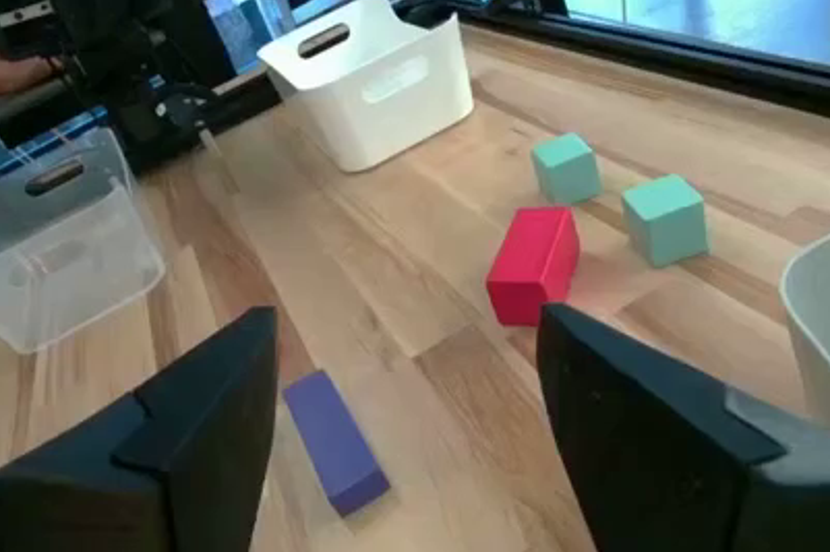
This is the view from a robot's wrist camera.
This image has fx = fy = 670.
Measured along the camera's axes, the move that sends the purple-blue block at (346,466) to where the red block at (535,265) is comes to 90 mm to the right, 82 mm up and 38 mm forward.
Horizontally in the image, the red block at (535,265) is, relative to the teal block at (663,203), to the left.
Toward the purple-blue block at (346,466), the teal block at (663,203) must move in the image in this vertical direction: down.
